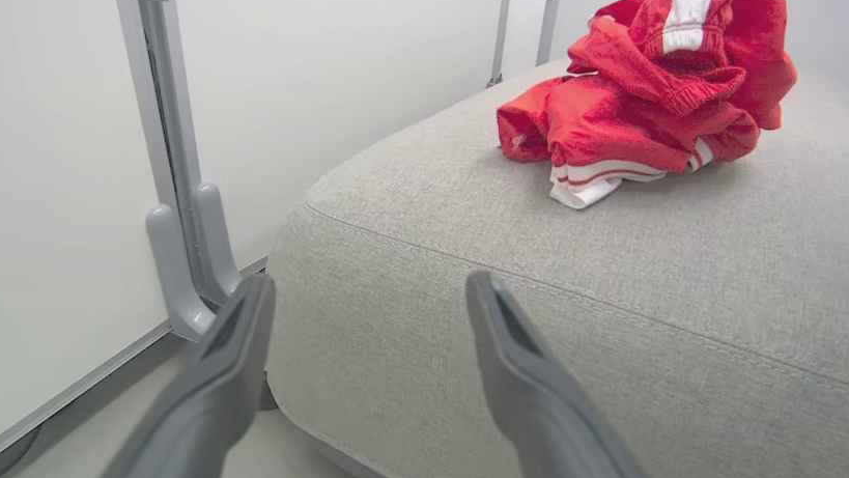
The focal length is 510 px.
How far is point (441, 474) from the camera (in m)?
0.40
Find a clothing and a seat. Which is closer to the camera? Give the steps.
Clothing: pixel (646, 100), depth ≈ 34.4 cm
Seat: pixel (655, 329), depth ≈ 28.8 cm
Depths: 28.8 < 34.4
Closer: seat
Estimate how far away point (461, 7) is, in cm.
118.2
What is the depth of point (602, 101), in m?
0.35
